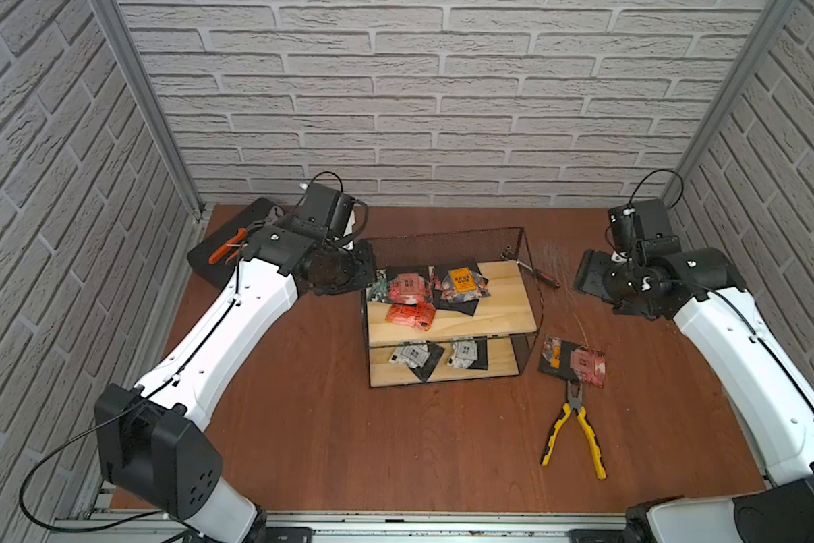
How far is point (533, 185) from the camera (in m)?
1.220
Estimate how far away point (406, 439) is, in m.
0.873
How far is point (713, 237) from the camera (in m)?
1.066
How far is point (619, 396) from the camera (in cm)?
93.1
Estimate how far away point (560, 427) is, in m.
0.878
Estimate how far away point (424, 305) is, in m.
0.850
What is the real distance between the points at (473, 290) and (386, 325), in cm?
16.4
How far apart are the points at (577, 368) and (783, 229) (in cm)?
43.6
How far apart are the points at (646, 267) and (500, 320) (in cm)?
31.7
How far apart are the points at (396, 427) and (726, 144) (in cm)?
89.5
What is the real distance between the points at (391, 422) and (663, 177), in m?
0.871
